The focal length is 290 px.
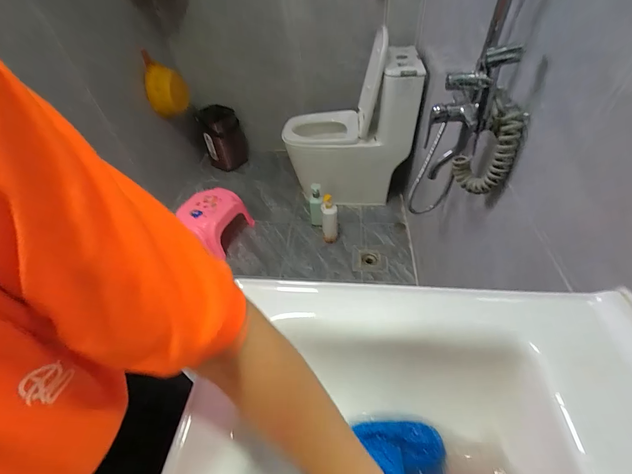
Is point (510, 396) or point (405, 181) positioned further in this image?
point (405, 181)

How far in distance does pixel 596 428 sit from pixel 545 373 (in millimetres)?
57

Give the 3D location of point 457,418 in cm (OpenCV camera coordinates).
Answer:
(16.7, 21.4, 34.4)

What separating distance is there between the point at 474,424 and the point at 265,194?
1.810m

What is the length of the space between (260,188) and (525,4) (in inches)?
65.51

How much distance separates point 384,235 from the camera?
1.487m

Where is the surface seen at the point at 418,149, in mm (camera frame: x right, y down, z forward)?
(498, -424, 1413)

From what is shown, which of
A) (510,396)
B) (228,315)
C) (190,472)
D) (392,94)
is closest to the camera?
(228,315)

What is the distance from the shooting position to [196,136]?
6.193ft

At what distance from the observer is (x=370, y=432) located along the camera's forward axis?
0.348 metres

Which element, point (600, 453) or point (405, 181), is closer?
point (600, 453)

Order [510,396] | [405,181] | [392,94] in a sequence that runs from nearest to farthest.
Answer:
[510,396], [392,94], [405,181]

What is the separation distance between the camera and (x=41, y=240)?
0.134 meters

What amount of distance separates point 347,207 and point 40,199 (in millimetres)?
1616

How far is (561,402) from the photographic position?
302 mm

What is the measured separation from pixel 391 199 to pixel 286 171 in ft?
2.776

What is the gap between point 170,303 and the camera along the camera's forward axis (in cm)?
17.7

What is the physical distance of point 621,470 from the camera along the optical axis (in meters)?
0.265

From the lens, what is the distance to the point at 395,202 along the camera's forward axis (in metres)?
1.588

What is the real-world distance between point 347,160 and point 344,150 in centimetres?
6.1

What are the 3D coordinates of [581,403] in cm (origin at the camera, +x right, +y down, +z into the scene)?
(26.9, 16.9, 29.6)

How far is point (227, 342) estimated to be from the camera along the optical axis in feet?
0.691

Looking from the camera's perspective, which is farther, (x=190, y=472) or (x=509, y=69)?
(x=509, y=69)
